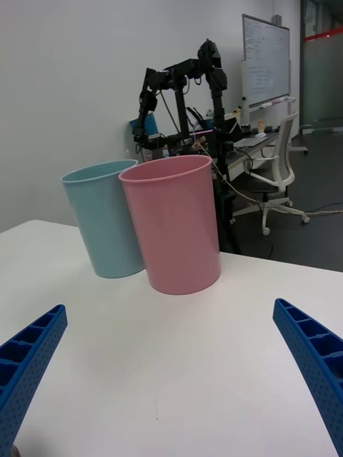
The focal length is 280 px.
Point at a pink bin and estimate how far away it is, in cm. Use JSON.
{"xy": [173, 213], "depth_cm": 44.2}
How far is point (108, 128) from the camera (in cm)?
199.5
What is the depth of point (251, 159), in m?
2.168
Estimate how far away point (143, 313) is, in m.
0.487
